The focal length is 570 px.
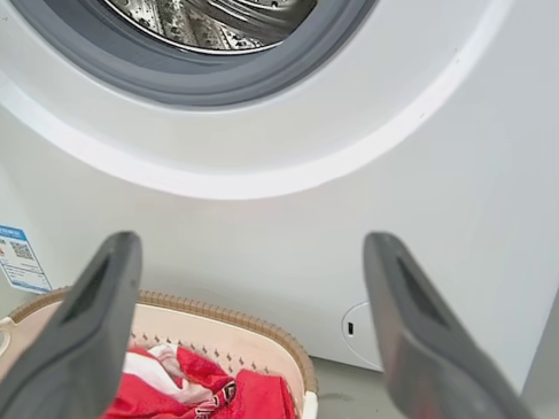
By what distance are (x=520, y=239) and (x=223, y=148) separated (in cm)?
24.6

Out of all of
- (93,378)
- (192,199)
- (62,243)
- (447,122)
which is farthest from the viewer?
(62,243)

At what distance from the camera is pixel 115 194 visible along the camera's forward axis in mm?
537

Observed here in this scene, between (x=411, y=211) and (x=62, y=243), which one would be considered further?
(x=62, y=243)

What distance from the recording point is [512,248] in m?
0.442

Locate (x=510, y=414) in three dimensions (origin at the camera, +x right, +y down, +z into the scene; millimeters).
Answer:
(29, 26, 73)

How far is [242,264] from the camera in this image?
544 mm

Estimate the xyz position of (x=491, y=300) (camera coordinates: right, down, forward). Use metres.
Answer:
(0.175, 0.074, 0.480)

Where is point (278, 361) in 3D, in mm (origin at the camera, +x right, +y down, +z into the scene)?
(-2, 131, 492)

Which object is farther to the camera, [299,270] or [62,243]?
[62,243]

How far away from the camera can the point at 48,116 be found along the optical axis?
1.709 ft

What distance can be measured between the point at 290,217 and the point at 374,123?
112mm

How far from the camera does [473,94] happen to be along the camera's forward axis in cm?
37.5

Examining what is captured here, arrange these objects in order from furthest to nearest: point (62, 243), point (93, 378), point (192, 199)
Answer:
point (62, 243), point (192, 199), point (93, 378)

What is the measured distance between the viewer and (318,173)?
18.04 inches

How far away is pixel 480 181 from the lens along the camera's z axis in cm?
41.3

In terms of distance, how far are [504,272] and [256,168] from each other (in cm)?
21.7

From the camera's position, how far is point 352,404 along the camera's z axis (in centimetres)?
59.7

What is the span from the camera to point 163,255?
57.1 cm

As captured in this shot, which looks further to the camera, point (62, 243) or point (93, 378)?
point (62, 243)

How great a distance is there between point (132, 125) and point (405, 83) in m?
0.241

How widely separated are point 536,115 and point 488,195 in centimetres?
7.1

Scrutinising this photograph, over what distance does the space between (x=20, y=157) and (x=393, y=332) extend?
54.2 centimetres
